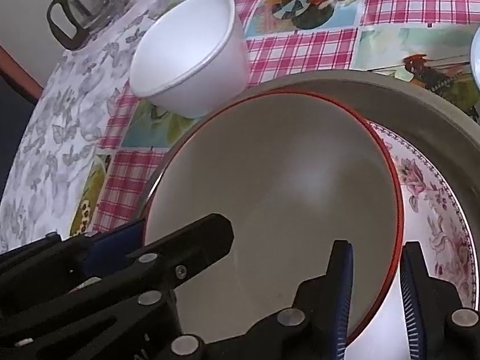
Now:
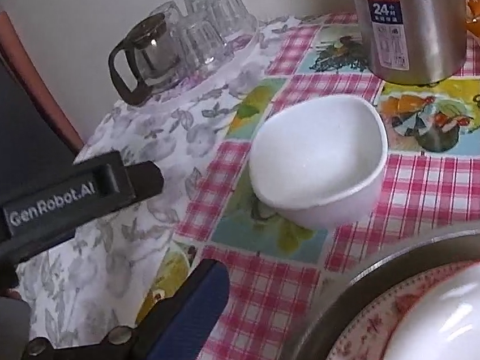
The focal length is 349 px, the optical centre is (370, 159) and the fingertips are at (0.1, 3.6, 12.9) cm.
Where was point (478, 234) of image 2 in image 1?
[282, 85]
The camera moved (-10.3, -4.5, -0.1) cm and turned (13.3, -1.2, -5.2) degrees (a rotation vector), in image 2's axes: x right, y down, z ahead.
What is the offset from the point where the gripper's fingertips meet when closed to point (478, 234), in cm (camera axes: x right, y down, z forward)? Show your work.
Same point in image 1: (282, 85)
Lens distortion: small
Without the rotation = (282, 85) rotated by (-13.3, 1.2, 5.2) degrees = (295, 160)
Shift in x = 295 - 478 = -183 px
Pixels from centre = 295 - 370 = -75 px
Depth = (focal length * move right - pixels from centre * move ahead) / shift = (349 * (-10.3) - (-75) * (-0.1)) / (-183) = (-3594.7 - 7.5) / (-183) = -3602.2 / (-183) = 19.7 cm
Right of the camera ~ 6.4 cm
Down from the camera ~ 4.4 cm
From the fingertips = (right, down, depth) - fingertips = (6.4, 4.4, 19.7) - (0.1, 3.6, 12.9) = (6.3, 0.8, 6.8) cm
Would the fingertips close on that exact spot? no
